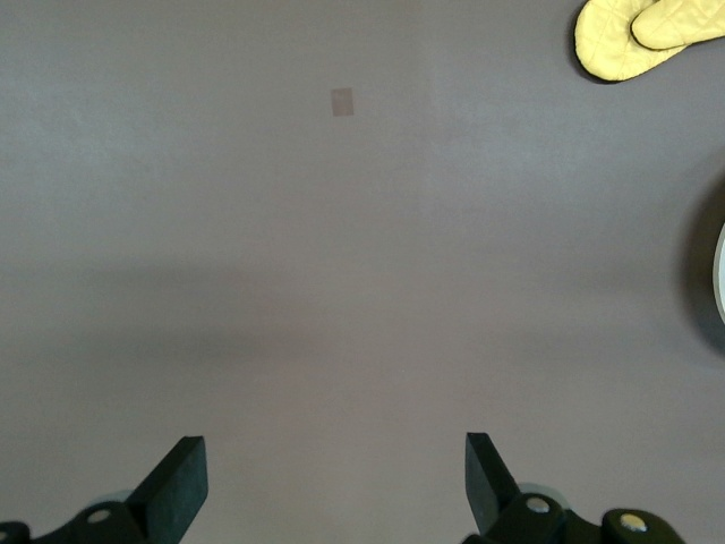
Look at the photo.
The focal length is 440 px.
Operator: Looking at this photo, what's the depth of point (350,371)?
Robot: The camera is 0.550 metres from point (350,371).
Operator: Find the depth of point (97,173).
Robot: Roughly 0.493 metres.
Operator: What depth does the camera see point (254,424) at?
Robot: It's roughly 0.558 metres from the lens.
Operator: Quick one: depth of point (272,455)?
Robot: Roughly 0.567 metres from the viewpoint.
